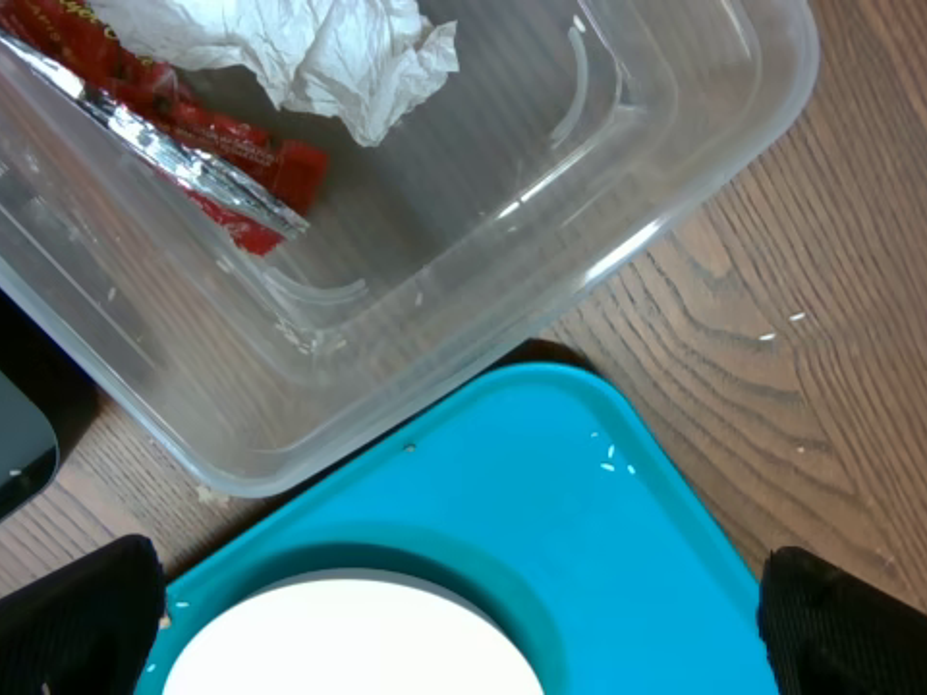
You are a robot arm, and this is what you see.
How far laterally do the gripper fingers have to travel to be aligned with the teal tray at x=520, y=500? Reply in plain English.
Measured sideways from the fingers, the position of the teal tray is 26 millimeters to the right.

how far in front of the tool tip is the teal tray, along the approach
Reply in plain English.
The forward distance from the fingertips along the approach axis to the teal tray is 157 millimeters.

